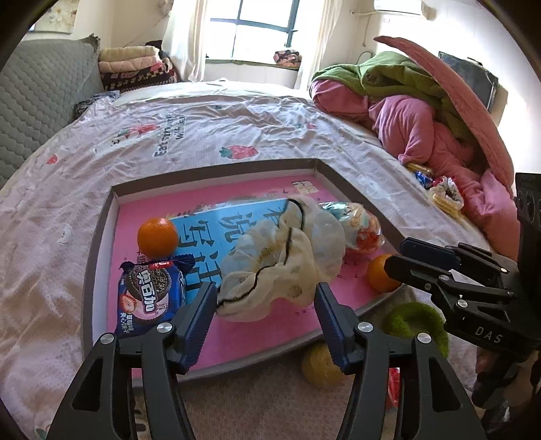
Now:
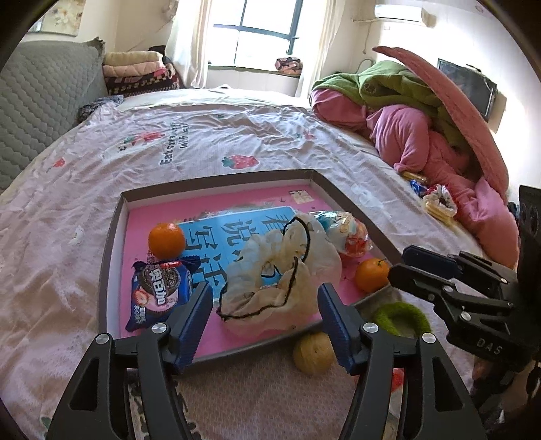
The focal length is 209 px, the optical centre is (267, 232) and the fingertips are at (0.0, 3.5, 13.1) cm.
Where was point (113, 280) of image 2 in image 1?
[100, 283]
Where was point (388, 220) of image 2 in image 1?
[397, 212]
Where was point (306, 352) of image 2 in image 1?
[316, 363]
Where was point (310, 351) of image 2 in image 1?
[321, 362]
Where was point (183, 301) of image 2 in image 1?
[173, 307]
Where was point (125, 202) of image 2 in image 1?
[115, 197]
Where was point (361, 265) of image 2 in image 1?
[374, 262]
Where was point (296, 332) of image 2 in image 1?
[303, 340]
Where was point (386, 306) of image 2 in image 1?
[400, 307]
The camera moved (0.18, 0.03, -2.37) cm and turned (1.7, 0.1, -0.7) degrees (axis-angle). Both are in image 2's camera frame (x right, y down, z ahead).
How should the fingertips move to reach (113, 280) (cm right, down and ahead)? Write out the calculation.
Match in image 1: (100, 283)
Lens distortion: too large to triangulate
Estimated depth ≈ 15.7 cm
Right of the camera ≈ -14.8 cm
Down from the camera ≈ 4.6 cm
Offset = (right, down, depth) - fingertips = (-14.8, 4.6, 15.7) - (0.0, 3.5, 13.1) = (-14.8, 1.1, 2.6) cm
Between the fingers? no
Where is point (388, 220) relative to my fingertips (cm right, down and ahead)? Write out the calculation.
Match in image 1: (397, 212)
Lens distortion: too large to triangulate
Estimated depth ≈ 29.9 cm
Right of the camera ≈ 19.7 cm
Down from the camera ≈ -2.0 cm
Offset = (right, down, depth) - fingertips = (19.7, -2.0, 29.9) - (0.0, 3.5, 13.1) = (19.7, -5.5, 16.8) cm
Between the fingers? no
